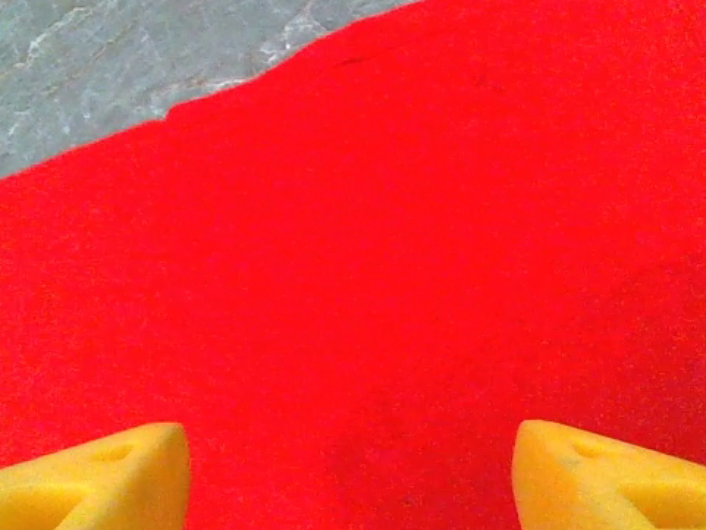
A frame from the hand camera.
Operator: What's the z-distance of the flat red t-shirt at 430,223 from the camera?
Robot: 189 mm
Operator: Of the spot at 333,289 and the spot at 705,476, which one is farther from the camera?
Robot: the spot at 333,289
Operator: Work out how far the spot at 471,361 is from the camera's viewpoint.
Robot: 178 mm
